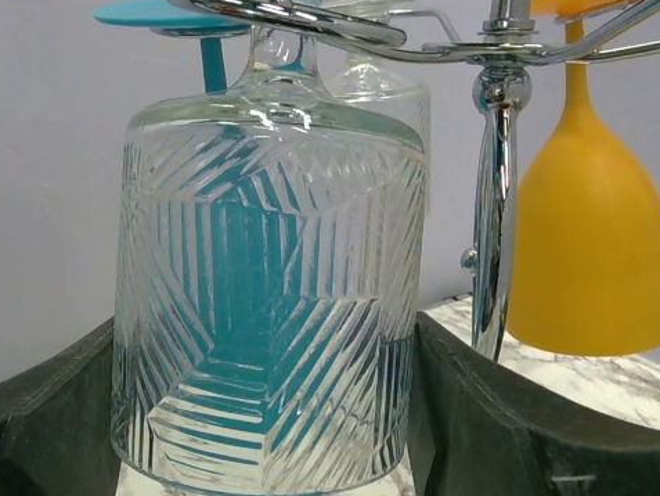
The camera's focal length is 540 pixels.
camera depth of the spot at pixel x=187, y=473	10cm
the spot at pixel x=166, y=269 depth value	10cm
true distance the spot at pixel x=450, y=194 to the spot at pixel x=392, y=491	43cm
depth reading for the spot at pixel x=392, y=491	42cm
distance from camera to the spot at pixel x=354, y=370	10cm
the spot at pixel x=323, y=287 observed depth	10cm
